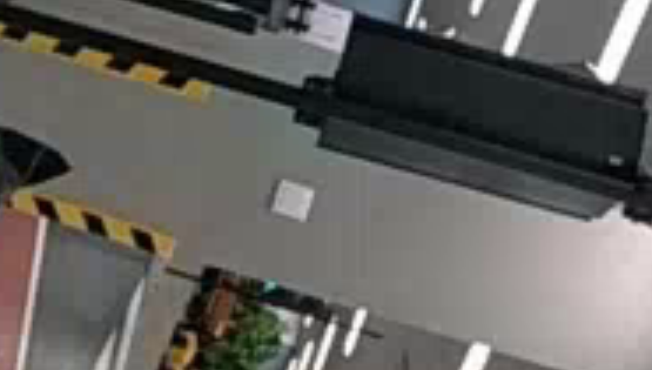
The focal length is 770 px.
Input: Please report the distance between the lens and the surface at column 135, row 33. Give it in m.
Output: 2.507 meters
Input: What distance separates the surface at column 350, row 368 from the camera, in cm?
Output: 665.1 centimeters
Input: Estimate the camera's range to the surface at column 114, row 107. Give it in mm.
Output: 2453 millimeters
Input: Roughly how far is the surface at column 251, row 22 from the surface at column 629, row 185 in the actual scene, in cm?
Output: 124.2 centimeters
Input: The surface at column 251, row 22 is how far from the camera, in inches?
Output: 94.3 inches
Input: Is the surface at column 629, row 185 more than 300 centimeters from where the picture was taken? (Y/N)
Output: N
